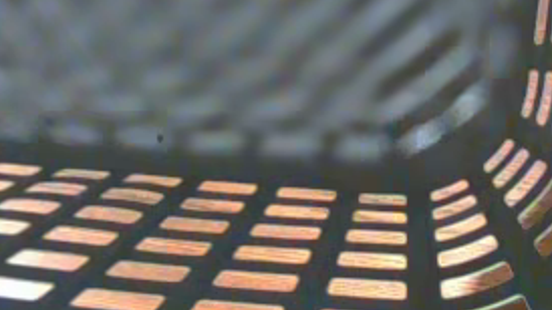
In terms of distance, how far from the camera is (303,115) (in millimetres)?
317

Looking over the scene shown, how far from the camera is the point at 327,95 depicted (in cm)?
31.4

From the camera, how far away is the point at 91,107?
333 millimetres

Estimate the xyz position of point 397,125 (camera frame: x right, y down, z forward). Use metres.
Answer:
(0.058, -0.013, 0.313)

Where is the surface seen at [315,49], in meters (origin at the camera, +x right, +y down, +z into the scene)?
(0.018, -0.049, 0.311)

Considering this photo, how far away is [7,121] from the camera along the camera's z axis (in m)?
0.346

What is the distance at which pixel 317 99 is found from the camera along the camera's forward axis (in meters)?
0.315

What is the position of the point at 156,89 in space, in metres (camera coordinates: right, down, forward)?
(-0.058, -0.031, 0.326)

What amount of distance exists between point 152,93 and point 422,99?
5.14 inches

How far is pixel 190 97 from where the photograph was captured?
323mm

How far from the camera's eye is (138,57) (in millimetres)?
326

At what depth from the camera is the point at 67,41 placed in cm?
33.3

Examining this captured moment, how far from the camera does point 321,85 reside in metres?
0.314
